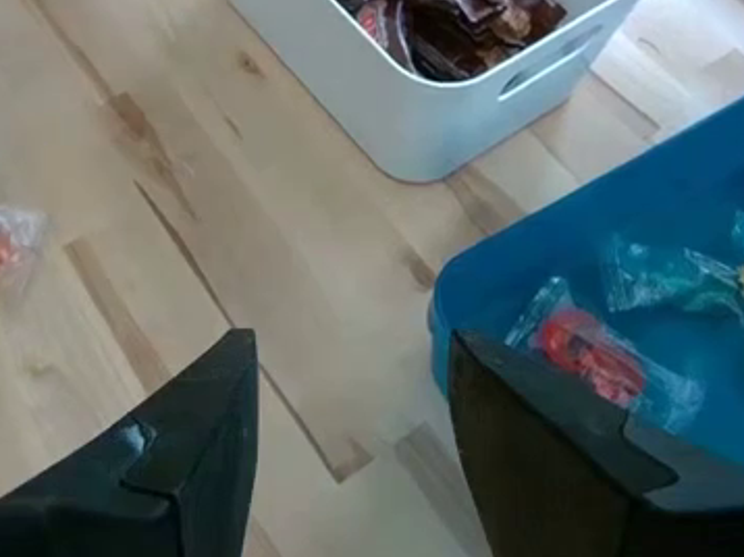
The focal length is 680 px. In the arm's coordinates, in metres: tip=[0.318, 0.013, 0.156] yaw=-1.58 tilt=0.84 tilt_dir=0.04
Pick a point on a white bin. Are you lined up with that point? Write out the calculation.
White bin: pixel (422, 125)
Spot straight below the gripper: (359, 499)
Gap right in the image ~ 0.029 m
Gap up in the image ~ 0.136 m
Image right, in the arm's axes = (cos(yaw), sin(yaw)) = (cos(-1.58), sin(-1.58)) = (-0.009, -1.000)
Image up, in the arm's axes = (-sin(yaw), cos(yaw)) = (1.000, -0.009)
Move = gap right * image right + gap up * image up = 0.029 * (-0.009, -1.000) + 0.136 * (1.000, -0.009) = (0.136, -0.030) m
New position = tip + move = (0.318, 0.013) + (0.136, -0.030) = (0.454, -0.017) m
Distance to move = sqrt(0.136**2 + (-0.030)**2) = 0.139 m
Lined up (within 0.02 m)? 0.139 >= 0.02, so no
